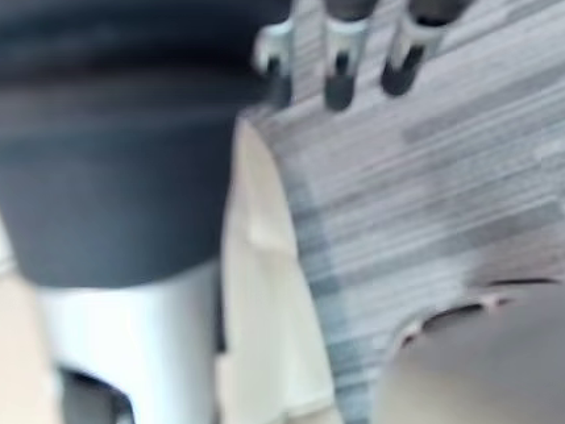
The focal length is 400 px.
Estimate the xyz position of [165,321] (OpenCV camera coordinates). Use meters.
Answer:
(-0.020, 0.019, 0.069)

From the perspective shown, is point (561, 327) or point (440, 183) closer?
point (561, 327)

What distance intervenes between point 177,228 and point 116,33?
0.03m

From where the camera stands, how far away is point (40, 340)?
1.030 ft

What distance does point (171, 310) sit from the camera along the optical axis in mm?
69

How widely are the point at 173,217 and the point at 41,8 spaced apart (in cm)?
3.2

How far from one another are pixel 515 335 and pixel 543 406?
53 mm

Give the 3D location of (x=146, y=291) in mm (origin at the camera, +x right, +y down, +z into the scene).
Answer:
(-22, 13, 65)

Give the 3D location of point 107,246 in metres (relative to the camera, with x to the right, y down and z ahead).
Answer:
(-0.027, 0.005, 0.060)

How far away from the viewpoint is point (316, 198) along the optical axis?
65.8 cm

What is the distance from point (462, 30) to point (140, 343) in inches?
28.81

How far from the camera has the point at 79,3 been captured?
4.4 cm

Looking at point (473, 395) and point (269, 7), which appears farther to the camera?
point (473, 395)

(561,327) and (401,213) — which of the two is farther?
(401,213)

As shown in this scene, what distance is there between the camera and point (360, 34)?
0.13 metres

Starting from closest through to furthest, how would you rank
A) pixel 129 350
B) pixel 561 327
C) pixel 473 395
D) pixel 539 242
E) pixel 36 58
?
pixel 36 58 < pixel 129 350 < pixel 473 395 < pixel 561 327 < pixel 539 242

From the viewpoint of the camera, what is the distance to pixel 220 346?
0.09m

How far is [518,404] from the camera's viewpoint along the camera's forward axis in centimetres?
14.7

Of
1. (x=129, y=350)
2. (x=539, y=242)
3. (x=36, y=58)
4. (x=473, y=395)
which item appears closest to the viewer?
(x=36, y=58)

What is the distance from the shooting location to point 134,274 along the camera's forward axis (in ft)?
0.21

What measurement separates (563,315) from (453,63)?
551mm

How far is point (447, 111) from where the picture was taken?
0.62 m
